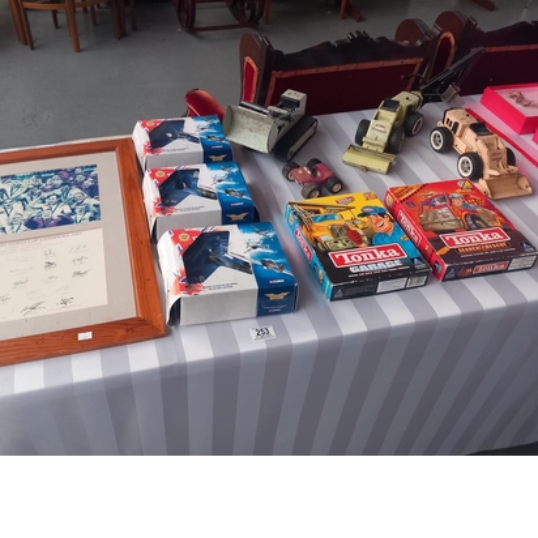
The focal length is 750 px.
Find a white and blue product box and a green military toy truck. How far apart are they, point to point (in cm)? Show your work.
White and blue product box: pixel (225, 273), depth ≈ 134.0 cm
Green military toy truck: pixel (401, 119), depth ≈ 176.9 cm
Offset in the image plane ≈ 53.8 cm
Depth offset = 176.9 - 134.0 = 42.9 cm
Total distance = √(offset in the image plane² + depth offset²) = √(53.8² + 42.9²) = 68.8 cm
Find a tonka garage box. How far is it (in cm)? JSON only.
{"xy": [354, 246], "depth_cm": 142.6}
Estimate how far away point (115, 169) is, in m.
1.652
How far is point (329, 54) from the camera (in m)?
1.928
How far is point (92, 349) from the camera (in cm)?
130.8
